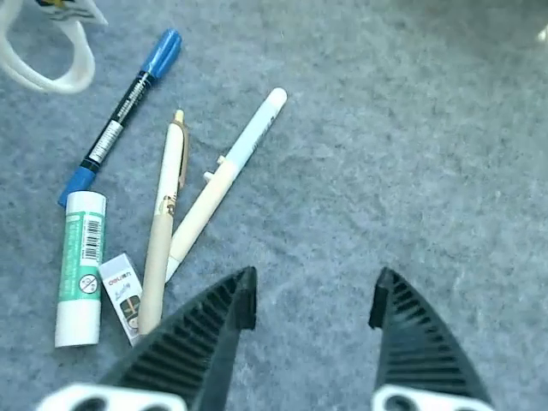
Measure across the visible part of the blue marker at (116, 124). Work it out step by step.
Actual span ≈ 13.8 cm
Edges: (62, 205), (178, 33)
Apparent span = √((178 - 62)² + (205 - 33)²) = 207 px
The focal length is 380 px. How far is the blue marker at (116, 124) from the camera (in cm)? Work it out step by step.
Distance = focal length · actual span / apparent span = 380 · 13.8 / 207 = 25.3 cm
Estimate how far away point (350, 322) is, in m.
0.204
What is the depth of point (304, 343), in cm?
20.0
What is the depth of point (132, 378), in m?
0.079
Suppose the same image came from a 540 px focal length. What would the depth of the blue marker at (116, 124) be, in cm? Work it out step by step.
Distance = focal length · actual span / apparent span = 540 · 13.8 / 207 = 36.0 cm
